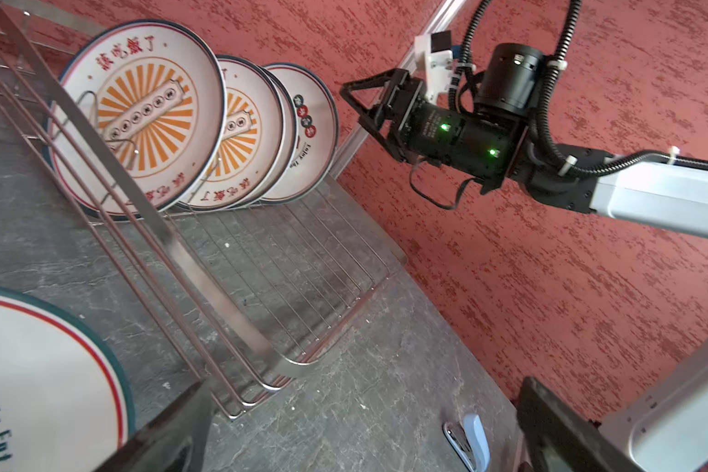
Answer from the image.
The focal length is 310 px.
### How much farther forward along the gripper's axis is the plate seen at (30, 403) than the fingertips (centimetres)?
roughly 6.0 centimetres

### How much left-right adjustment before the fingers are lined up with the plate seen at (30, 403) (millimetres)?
198 millimetres left

